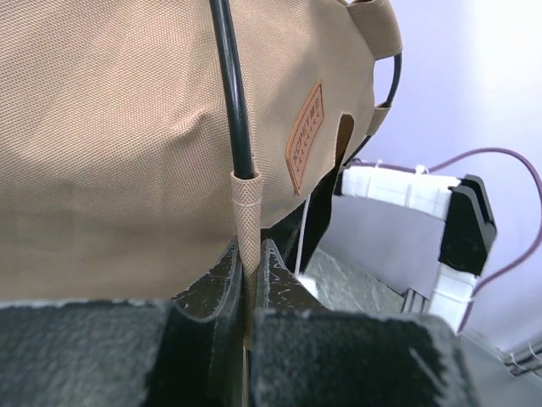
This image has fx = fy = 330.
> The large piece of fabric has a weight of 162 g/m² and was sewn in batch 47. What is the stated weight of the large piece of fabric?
162 g/m²
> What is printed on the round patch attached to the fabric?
The patch is four-sided, not round.
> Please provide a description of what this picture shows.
The picture shows a close view of a tan fabric item with black poles running through fabric sleeves, with dark gripper fingers at the lower edge and a white-wrapped device with a cable to the right.
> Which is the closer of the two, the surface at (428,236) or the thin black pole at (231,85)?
The thin black pole at (231,85).
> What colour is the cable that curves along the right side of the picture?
The cable is purple.
